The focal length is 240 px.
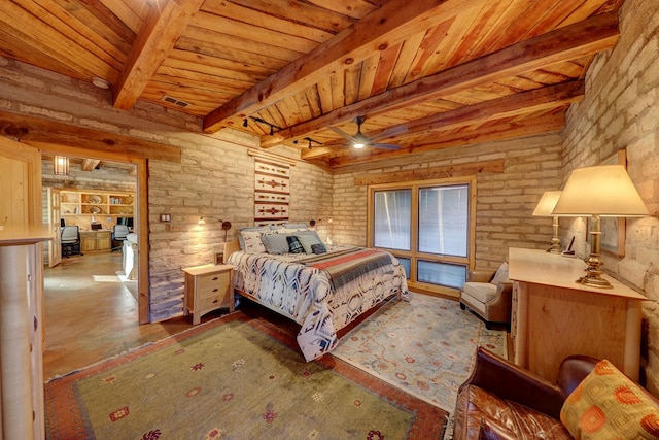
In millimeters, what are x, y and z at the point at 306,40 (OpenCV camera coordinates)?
(-174, -1344, 1775)

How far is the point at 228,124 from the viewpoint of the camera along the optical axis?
10.2 ft

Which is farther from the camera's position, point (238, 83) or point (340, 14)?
point (238, 83)

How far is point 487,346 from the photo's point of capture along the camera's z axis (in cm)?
248

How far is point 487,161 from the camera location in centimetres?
359

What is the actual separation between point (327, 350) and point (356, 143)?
2347mm

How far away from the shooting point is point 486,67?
73.3 inches

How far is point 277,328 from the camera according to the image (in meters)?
2.86

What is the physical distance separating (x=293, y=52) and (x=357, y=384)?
275cm

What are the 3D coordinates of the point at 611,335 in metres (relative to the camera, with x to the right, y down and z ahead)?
(1.45, 0.59, 1.21)

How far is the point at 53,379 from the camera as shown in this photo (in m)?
1.91

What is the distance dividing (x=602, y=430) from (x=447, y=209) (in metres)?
3.54

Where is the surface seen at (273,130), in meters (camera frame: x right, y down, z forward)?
(-0.88, -1.40, 3.70)

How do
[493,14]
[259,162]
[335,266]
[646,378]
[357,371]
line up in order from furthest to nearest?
[259,162] > [335,266] > [357,371] > [493,14] > [646,378]

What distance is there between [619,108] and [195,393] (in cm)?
351

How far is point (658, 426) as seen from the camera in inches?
28.7

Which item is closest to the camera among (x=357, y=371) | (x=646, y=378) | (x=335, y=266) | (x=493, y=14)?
(x=646, y=378)

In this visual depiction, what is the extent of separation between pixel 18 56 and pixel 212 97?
1.51m

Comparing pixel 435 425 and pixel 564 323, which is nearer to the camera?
pixel 564 323

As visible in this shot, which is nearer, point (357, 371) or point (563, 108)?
point (357, 371)

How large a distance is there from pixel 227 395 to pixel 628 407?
2181mm

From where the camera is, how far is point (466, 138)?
12.2 feet

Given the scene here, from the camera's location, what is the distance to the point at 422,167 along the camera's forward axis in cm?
422
